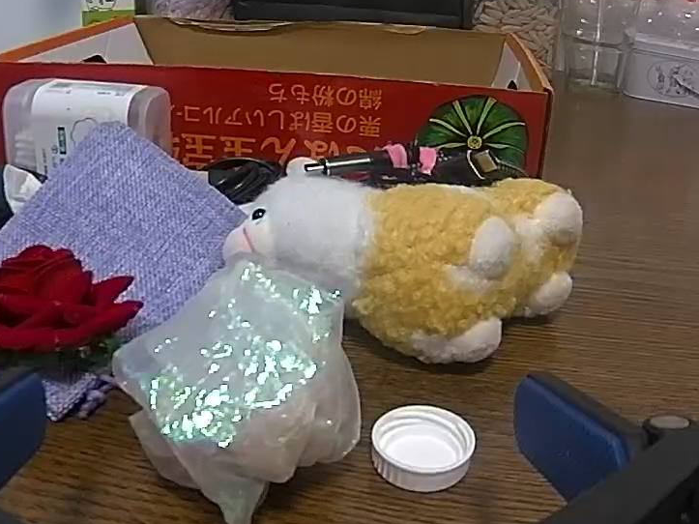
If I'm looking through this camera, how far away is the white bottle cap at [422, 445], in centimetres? It's roughly 20.1 centimetres from the lens.
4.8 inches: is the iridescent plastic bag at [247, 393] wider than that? no
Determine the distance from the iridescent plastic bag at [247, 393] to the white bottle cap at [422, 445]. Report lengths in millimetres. Just about 69 millimetres.
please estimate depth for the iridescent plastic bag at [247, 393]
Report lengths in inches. I'd say 6.4 inches.
